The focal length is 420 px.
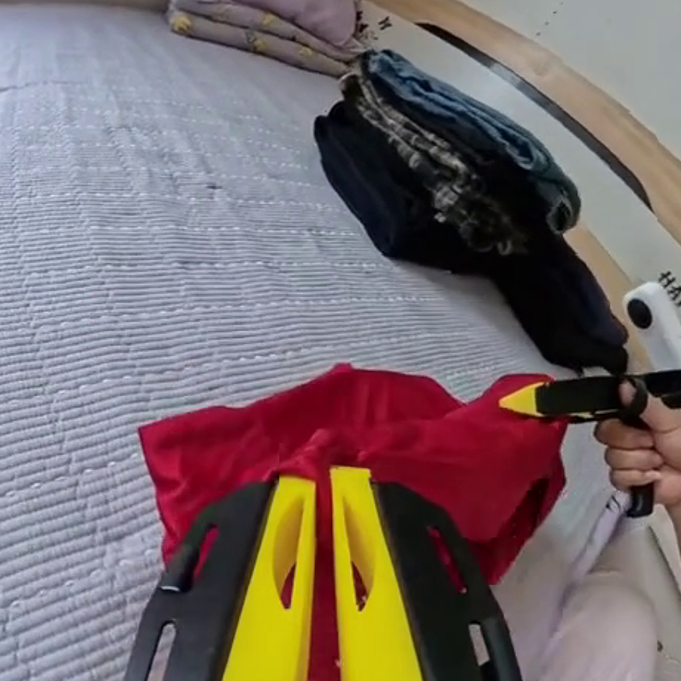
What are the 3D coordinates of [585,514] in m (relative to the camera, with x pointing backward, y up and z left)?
(-0.636, -0.290, -0.455)

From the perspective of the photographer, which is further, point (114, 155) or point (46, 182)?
point (114, 155)

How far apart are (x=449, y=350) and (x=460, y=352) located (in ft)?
0.095

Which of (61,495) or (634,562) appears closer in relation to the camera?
(61,495)

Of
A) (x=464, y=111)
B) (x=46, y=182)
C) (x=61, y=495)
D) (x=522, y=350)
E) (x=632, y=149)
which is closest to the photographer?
(x=61, y=495)

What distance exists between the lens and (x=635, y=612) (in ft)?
1.329

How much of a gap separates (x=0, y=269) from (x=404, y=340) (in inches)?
21.64

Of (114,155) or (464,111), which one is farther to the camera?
(464,111)

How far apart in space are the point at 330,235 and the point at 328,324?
24.7 cm

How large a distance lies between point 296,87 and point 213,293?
1.252 m

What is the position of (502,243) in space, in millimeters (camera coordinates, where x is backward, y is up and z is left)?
(-1022, 261, -404)

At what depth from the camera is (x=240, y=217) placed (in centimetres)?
65.8

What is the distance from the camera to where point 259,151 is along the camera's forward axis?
0.872 meters

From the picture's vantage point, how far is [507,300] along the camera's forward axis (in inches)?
40.83

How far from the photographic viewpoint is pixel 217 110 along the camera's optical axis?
37.21 inches

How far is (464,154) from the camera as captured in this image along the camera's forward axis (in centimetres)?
74.7

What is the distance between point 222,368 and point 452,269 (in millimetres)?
661

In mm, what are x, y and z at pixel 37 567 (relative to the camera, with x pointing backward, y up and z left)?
(-214, -145, 217)

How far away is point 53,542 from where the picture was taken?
233 mm

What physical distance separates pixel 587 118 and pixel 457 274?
2.907ft

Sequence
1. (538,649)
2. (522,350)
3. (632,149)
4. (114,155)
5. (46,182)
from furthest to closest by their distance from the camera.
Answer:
(632,149) > (522,350) > (114,155) > (46,182) > (538,649)

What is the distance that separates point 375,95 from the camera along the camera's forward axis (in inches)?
33.68

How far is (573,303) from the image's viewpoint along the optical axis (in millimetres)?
896
